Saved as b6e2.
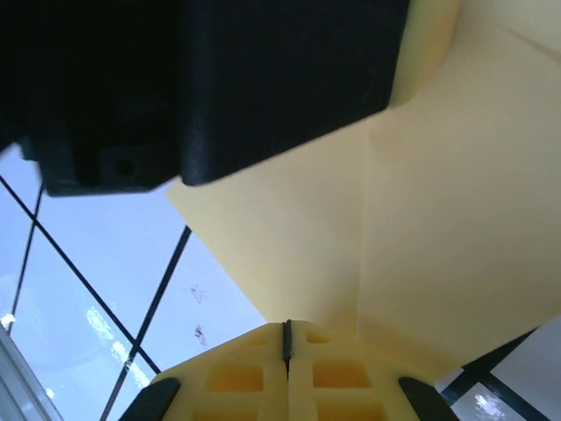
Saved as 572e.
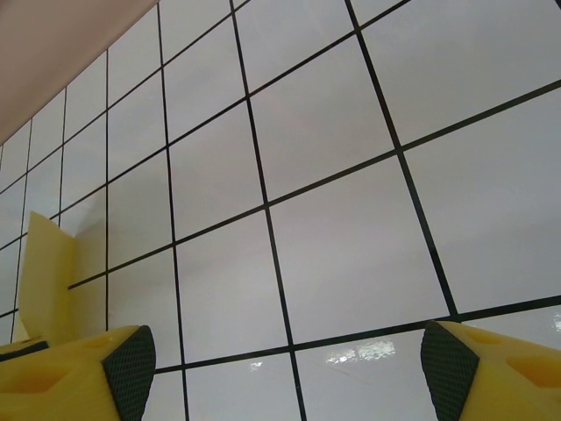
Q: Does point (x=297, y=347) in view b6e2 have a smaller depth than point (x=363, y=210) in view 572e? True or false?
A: True
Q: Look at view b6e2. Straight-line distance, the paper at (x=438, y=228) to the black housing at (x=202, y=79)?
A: 7.1cm
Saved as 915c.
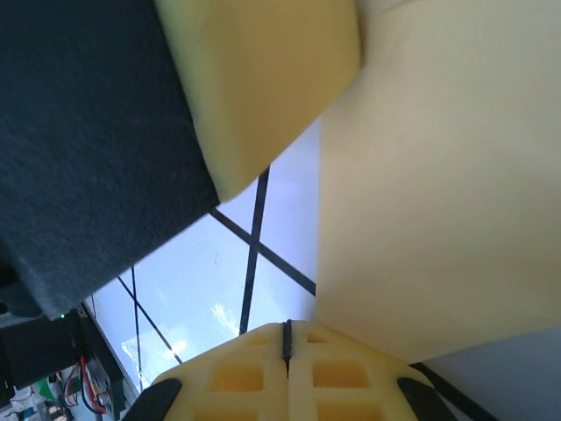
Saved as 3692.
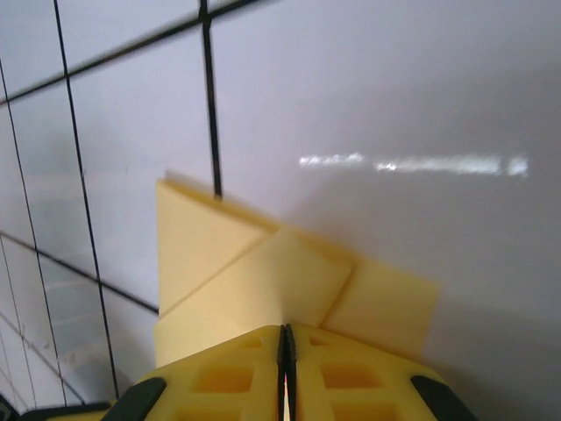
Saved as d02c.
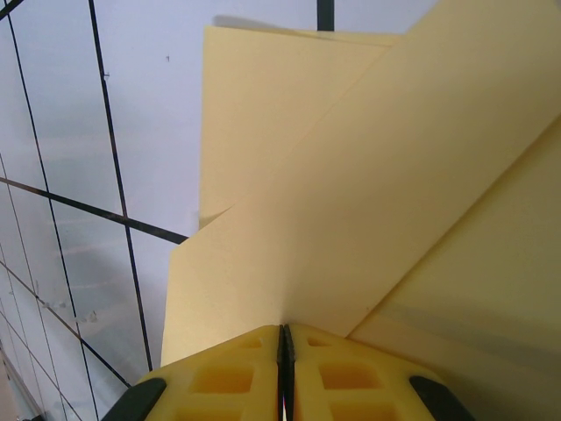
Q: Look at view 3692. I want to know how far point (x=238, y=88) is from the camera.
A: 9.0cm
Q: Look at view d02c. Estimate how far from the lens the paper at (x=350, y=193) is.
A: 7.1cm
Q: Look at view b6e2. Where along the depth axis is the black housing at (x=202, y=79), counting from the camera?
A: 4.5cm
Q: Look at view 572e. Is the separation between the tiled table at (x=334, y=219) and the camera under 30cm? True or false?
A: True
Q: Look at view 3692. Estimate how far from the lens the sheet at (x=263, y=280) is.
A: 9.5cm
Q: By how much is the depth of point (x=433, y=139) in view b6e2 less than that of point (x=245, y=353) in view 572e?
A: 15.3cm
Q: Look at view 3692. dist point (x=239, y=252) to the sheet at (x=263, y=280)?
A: 1.1cm
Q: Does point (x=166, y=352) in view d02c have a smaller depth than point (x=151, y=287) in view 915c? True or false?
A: True
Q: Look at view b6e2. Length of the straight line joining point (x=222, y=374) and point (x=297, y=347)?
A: 1.7cm
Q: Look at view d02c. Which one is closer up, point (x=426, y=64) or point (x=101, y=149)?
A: Point (x=426, y=64)
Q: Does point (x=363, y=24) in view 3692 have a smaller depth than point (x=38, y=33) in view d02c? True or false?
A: True
